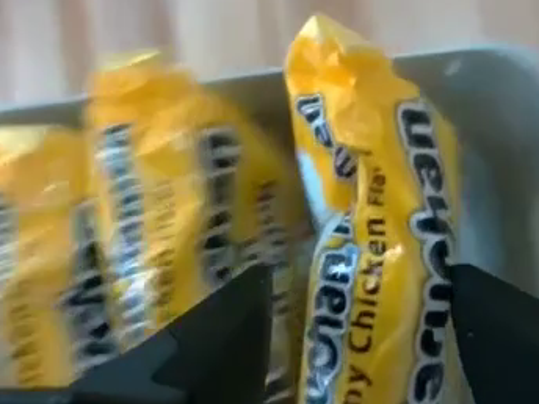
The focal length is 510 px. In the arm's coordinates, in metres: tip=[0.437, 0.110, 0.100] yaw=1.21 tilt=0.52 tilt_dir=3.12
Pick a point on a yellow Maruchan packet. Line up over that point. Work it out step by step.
Yellow Maruchan packet: pixel (370, 213)
Going straight down, the gripper lands at: (370, 290)
Gap right in the picture ≈ 0.002 m
Gap up in the picture ≈ 0.016 m
Picture right, in the arm's axes = (cos(yaw), sin(yaw)) = (cos(1.21), sin(1.21)) = (0.353, 0.936)
Picture up, in the arm's axes = (-sin(yaw), cos(yaw)) = (-0.936, 0.353)
Move = gap right × picture right + gap up × picture up = 0.002 × (0.353, 0.936) + 0.016 × (-0.936, 0.353) = (-0.014, 0.008) m
Goal = tip + move = (0.437, 0.110) + (-0.014, 0.008) = (0.423, 0.118) m
Distance to move = √((-0.014)² + 0.008²) = 0.016 m
Lined up before the move (within 0.02 m)? 0.016 < 0.02, so yes
